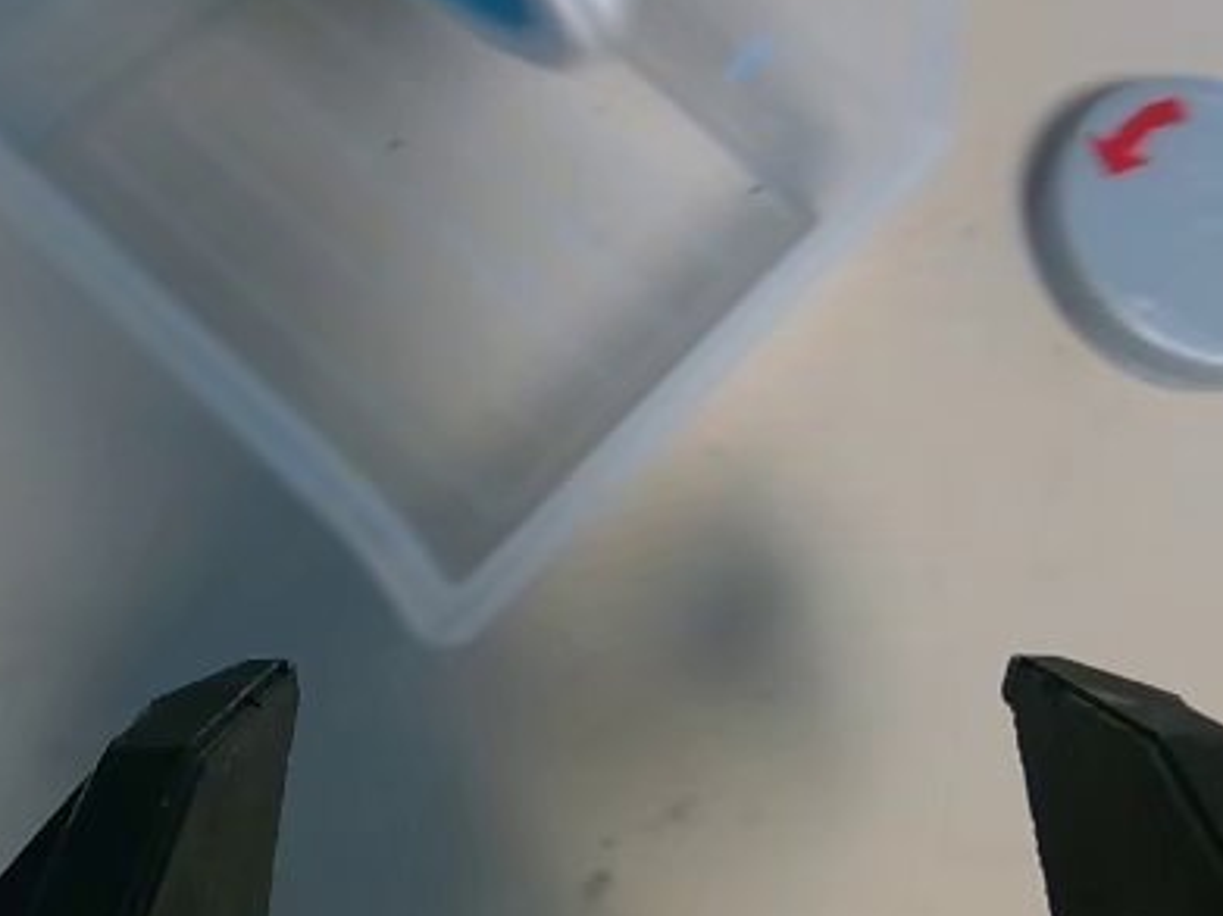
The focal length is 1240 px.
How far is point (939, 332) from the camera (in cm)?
19.1
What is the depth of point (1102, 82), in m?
0.201
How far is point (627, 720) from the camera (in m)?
0.173
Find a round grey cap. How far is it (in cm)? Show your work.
Location: (1196, 229)
Edges: (1191, 76), (1191, 386)
Apparent span = 386 - 76 = 310 px
Physical span ≈ 4.9 cm
Depth = focal length × physical span / apparent span = 1240 × 4.9 / 310 = 19.6 cm
